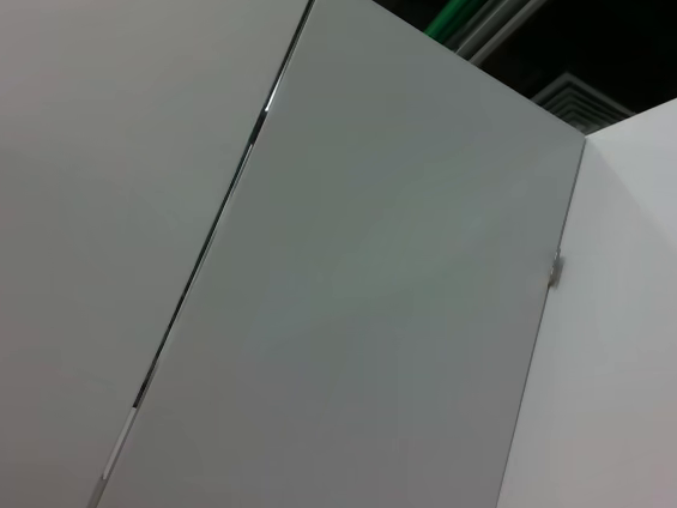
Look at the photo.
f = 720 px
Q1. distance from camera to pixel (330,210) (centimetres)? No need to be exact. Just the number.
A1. 78

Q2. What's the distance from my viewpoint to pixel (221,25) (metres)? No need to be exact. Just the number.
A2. 0.76

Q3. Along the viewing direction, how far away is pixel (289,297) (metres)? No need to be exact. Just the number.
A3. 0.75

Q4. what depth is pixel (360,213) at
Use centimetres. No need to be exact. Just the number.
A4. 79

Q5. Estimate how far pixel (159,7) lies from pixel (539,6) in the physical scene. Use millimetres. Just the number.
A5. 2051

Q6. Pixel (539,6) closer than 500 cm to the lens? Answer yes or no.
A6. yes

